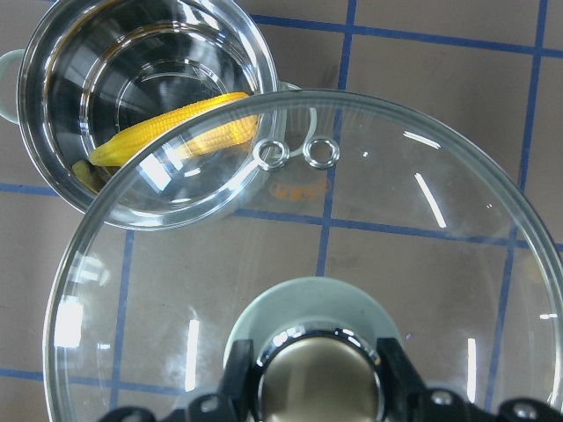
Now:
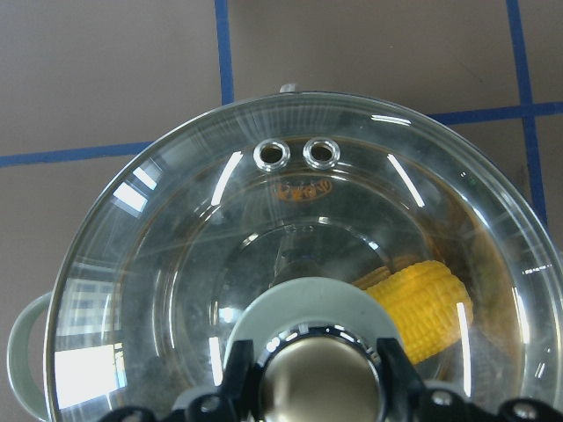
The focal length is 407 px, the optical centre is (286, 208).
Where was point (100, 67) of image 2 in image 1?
out of view
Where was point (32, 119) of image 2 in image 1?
out of view
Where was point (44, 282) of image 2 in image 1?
[15, 79]
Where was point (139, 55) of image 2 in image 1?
out of view
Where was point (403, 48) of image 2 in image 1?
out of view
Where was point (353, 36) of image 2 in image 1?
out of view
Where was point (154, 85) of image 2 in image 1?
out of view
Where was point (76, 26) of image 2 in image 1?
out of view
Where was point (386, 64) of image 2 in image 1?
out of view
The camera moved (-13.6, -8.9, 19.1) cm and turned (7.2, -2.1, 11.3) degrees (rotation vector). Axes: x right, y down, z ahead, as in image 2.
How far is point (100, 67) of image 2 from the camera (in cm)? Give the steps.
Match in image 1: out of view, so can't triangulate
Depth: about 34.0 cm
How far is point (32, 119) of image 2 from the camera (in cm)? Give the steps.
Match in image 1: out of view, so can't triangulate
Depth: about 34.0 cm
